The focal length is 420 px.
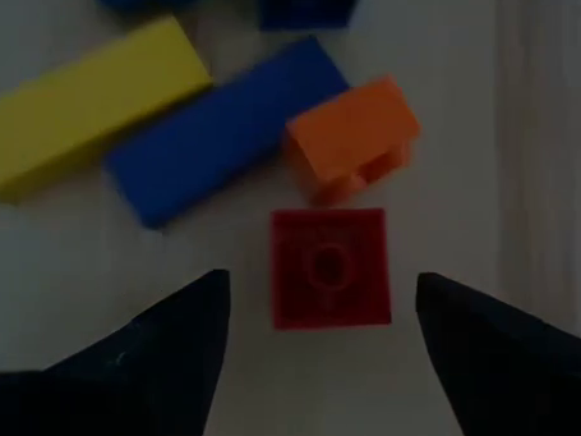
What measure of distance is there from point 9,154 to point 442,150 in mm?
136

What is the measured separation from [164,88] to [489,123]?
11.1 cm

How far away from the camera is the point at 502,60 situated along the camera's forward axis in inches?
5.94

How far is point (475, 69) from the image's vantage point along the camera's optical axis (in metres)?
0.149

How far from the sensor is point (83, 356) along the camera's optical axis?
0.205ft

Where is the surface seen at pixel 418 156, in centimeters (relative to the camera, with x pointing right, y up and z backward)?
(4.4, 2.1, -14.3)

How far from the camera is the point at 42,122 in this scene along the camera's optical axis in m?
0.118

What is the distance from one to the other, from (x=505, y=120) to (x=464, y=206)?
36 millimetres

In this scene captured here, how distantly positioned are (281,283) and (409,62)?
0.093 meters

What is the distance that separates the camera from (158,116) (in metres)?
0.127

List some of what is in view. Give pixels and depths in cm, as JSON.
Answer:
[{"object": "long blue bar", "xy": [224, 128], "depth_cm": 12.3}, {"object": "small red block", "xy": [330, 266], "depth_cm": 11.2}, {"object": "orange block", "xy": [355, 133], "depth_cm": 10.9}]

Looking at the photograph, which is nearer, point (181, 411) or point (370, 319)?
point (181, 411)

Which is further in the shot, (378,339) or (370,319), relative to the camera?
(378,339)

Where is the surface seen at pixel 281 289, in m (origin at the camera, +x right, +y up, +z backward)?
(-0.002, -0.019, -0.111)

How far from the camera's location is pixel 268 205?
0.136 m

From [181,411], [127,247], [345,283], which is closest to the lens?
[181,411]

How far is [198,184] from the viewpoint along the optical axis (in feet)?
0.394

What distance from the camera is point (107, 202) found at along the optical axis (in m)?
0.132
